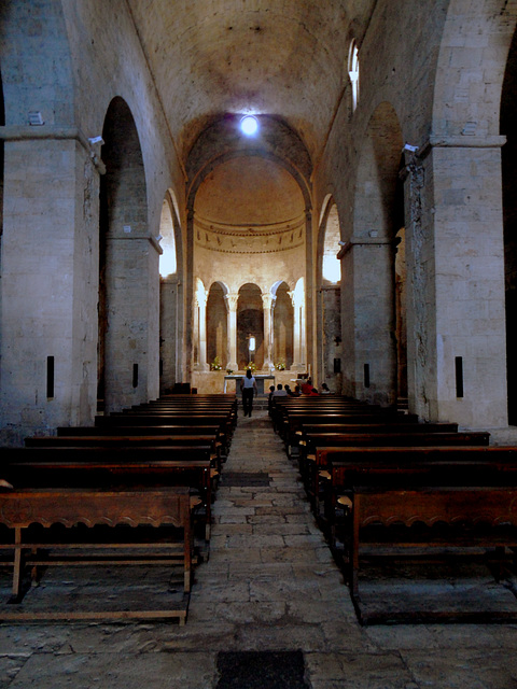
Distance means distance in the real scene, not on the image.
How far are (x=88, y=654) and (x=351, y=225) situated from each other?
10524mm

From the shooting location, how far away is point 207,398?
11992 mm

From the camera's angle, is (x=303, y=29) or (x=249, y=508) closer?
(x=249, y=508)

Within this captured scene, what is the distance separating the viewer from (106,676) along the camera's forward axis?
94.7 inches

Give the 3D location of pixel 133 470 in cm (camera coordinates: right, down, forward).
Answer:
(-105, 106, 385)

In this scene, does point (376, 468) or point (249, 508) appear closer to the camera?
point (376, 468)

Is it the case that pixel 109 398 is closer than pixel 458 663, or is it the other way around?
pixel 458 663

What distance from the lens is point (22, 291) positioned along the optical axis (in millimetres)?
6391

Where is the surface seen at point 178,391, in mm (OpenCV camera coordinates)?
(-2758, 1610, 15805)

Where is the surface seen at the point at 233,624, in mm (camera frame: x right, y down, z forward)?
(-158, 1756, 2879)

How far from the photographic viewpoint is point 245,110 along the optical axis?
17.7 meters

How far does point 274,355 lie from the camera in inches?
1067

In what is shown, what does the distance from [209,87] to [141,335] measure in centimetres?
965

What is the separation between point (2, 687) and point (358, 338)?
982 centimetres

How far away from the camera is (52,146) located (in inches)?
254

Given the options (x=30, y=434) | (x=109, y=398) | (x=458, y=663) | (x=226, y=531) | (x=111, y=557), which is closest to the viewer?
(x=458, y=663)

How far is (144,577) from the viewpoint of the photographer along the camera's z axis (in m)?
3.54

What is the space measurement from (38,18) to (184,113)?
392 inches

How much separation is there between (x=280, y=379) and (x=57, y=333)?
16.1 metres

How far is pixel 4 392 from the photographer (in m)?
6.30

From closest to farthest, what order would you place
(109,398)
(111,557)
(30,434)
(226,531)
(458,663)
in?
(458,663), (111,557), (226,531), (30,434), (109,398)

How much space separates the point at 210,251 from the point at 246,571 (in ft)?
64.9

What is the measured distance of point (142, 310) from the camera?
1085 centimetres
